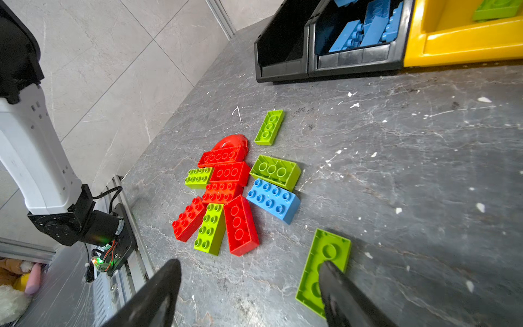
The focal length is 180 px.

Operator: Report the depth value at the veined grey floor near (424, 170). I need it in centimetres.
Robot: Close to 17.3 cm.
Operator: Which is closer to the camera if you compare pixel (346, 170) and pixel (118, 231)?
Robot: Pixel (346, 170) is the nearer one.
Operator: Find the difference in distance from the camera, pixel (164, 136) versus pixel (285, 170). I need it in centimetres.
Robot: Close to 36.7 cm.
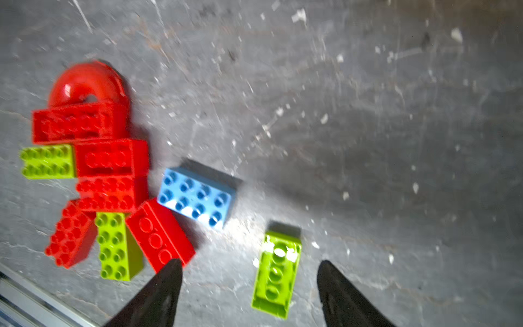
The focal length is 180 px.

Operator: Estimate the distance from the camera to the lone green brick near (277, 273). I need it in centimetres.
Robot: Around 15.8 cm.
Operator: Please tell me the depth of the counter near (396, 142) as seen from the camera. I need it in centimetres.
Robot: 14.2 cm.
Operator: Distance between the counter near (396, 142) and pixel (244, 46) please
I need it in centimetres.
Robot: About 14.5 cm apart.
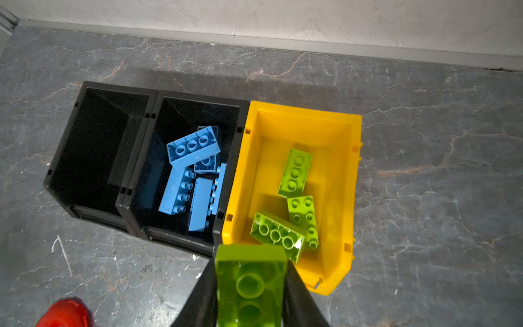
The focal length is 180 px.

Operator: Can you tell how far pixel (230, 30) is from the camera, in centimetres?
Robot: I'd estimate 34.7 cm.
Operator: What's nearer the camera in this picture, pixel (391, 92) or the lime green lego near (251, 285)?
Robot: The lime green lego near (251, 285), by the look of it.
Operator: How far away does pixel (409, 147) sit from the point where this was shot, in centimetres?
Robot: 24.8 cm or so.
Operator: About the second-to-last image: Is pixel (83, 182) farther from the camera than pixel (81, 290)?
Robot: no
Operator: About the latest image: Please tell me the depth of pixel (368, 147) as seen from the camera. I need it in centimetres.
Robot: The depth is 25.6 cm.
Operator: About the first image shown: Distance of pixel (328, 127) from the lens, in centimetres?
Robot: Depth: 25.8 cm.
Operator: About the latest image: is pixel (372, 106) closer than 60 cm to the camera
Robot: yes
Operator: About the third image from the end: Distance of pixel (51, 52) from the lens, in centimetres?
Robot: Looks like 50.7 cm.
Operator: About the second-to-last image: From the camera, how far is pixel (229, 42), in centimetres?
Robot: Approximately 16.2 cm.
